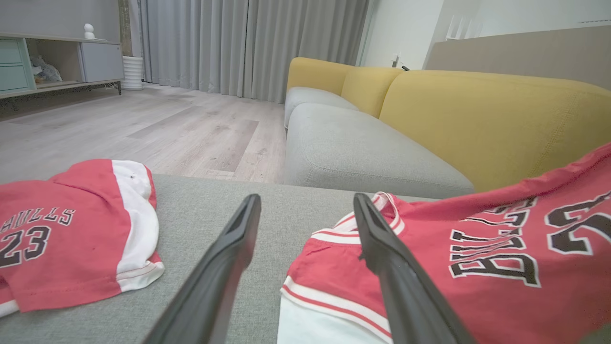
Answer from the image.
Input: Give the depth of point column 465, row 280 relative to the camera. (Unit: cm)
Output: About 18.4 centimeters.
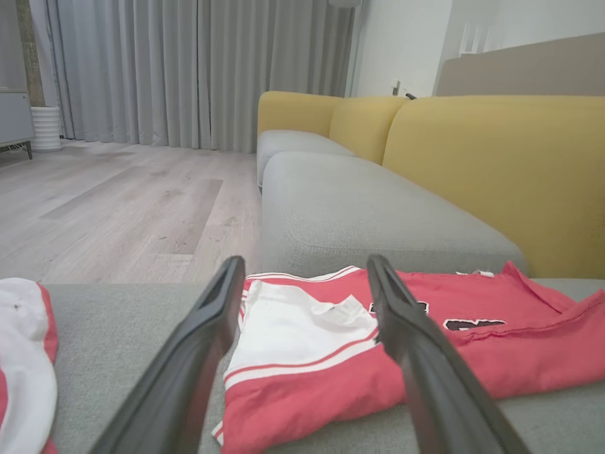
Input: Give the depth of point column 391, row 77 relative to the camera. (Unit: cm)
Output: About 227.1 centimeters.
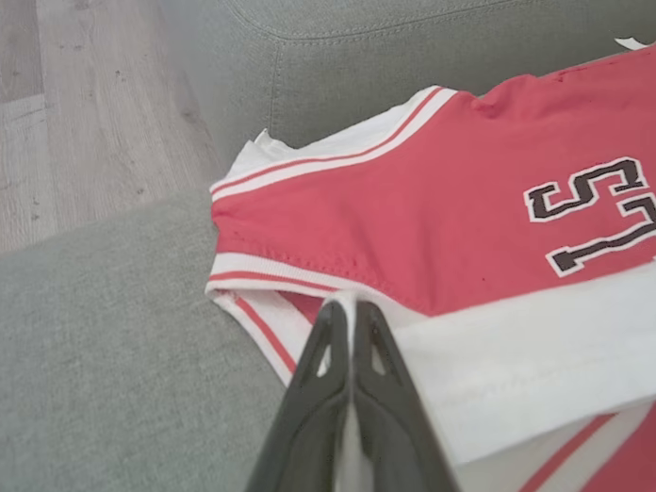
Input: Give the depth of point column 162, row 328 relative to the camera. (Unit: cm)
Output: About 18.8 centimeters.
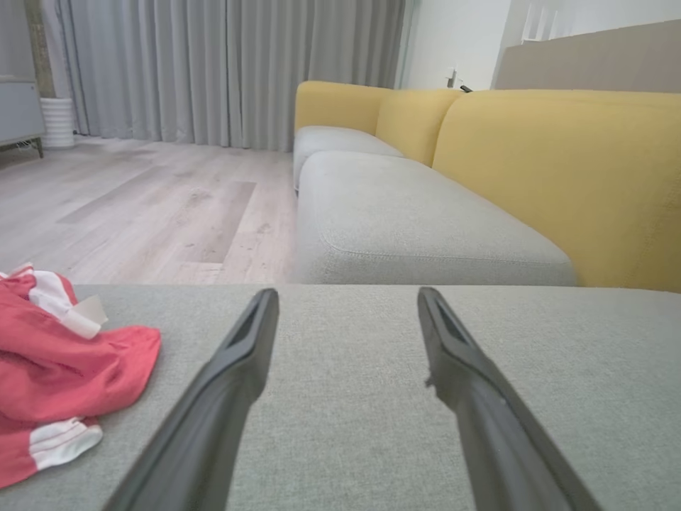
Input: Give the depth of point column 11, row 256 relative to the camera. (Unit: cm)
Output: About 112.3 centimeters.
